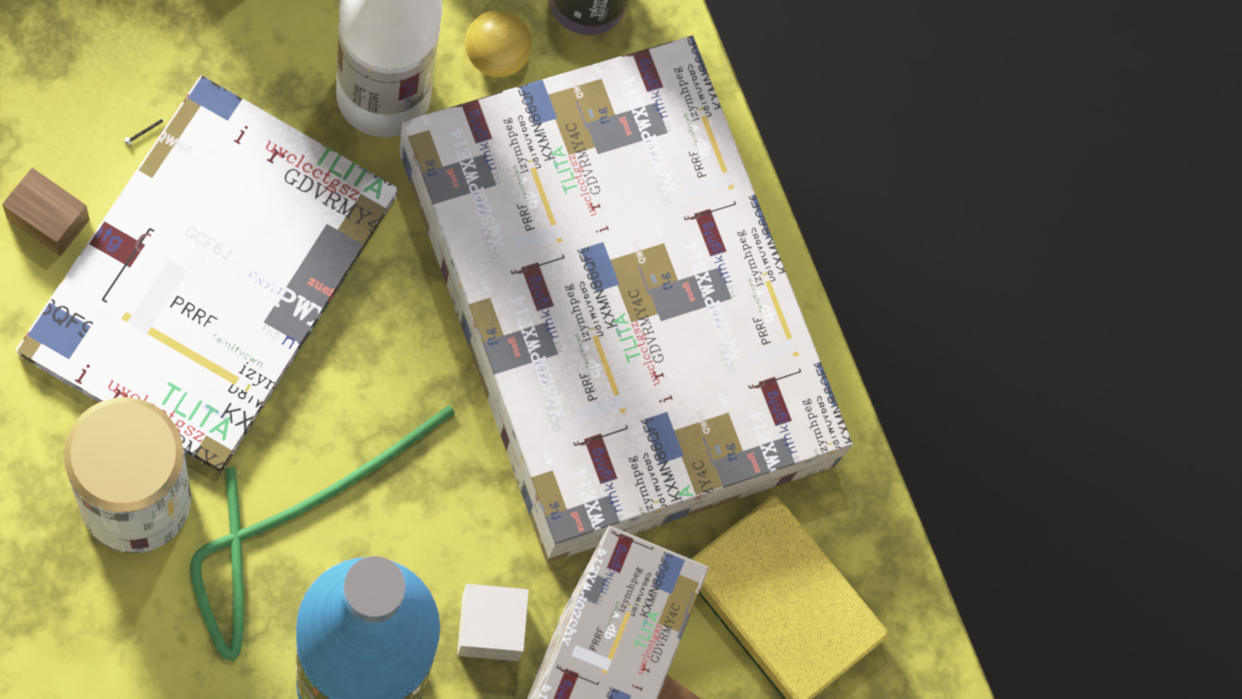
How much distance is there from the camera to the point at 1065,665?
93.91 inches

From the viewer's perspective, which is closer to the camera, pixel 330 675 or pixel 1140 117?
pixel 330 675

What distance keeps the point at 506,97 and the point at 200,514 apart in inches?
12.41

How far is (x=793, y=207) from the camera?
97.47 inches

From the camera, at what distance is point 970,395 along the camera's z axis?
2.44m

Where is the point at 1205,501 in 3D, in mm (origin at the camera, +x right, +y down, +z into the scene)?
(535, 139, 2443)

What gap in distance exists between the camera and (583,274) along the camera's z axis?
161.7 cm

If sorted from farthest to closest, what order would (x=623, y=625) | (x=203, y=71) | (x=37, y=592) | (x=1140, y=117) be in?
1. (x=1140, y=117)
2. (x=203, y=71)
3. (x=37, y=592)
4. (x=623, y=625)

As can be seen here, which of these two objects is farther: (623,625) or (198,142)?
(198,142)

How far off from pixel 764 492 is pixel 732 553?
0.184ft

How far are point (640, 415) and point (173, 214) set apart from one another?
31.6 centimetres

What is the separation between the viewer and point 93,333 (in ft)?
5.31

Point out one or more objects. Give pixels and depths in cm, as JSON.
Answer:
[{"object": "bottle", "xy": [365, 632], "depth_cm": 134.4}]

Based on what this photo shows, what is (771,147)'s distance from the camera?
98.01 inches

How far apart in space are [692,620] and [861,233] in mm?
912

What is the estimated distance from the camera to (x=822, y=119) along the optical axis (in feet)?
8.21

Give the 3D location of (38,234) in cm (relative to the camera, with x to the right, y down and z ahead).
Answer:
(-35.5, -7.0, 162.8)

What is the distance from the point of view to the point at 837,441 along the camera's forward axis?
5.272ft
